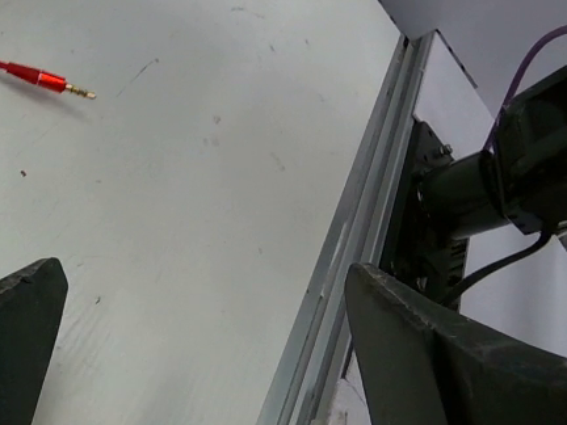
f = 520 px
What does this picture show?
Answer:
A close view of a scuffed, pale flat surface with a metal edge, dark gripper fingers in the foreground and black equipment with cables off to the right.
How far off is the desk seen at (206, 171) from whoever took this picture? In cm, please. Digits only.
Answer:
28.3
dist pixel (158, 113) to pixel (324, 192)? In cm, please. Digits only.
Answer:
13.8
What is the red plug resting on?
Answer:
The red plug is on the pale, scuffed flat surface.
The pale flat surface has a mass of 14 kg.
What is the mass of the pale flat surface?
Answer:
The pale flat surface has a mass of 14 kg.
